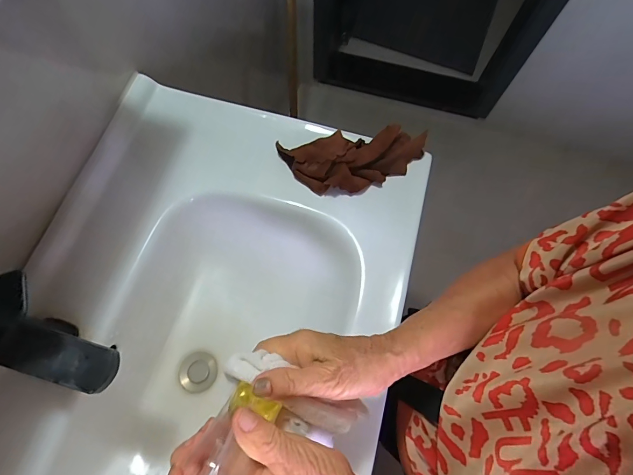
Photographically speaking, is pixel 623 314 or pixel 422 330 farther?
pixel 422 330

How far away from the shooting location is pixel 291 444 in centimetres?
23.0

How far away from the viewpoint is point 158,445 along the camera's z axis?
0.492 m

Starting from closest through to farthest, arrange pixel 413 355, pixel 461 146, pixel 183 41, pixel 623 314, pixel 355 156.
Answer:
pixel 623 314 < pixel 413 355 < pixel 355 156 < pixel 183 41 < pixel 461 146

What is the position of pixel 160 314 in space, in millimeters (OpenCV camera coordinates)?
(-241, 118, 540)

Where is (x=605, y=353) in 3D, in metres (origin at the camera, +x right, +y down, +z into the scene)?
(0.179, 0.072, 0.217)

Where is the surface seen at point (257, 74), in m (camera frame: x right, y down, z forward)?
(-0.203, -0.556, 1.198)

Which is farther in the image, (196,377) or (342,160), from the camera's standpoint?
(196,377)

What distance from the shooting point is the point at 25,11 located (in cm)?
52.1

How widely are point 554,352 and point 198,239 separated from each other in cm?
45.1

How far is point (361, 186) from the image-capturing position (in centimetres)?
49.7

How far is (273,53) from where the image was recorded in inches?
43.19

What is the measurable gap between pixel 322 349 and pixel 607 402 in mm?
179

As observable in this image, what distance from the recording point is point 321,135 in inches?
19.67

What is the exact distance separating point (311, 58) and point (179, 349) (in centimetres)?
120.4

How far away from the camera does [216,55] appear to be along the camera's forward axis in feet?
3.900

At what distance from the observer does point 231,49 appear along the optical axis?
1150 mm

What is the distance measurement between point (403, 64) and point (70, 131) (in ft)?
4.298

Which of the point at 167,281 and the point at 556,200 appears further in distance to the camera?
the point at 556,200

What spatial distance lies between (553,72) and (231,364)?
1410mm

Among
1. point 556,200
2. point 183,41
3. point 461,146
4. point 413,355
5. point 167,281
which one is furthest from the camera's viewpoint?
point 556,200

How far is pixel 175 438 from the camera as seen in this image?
19.90 inches
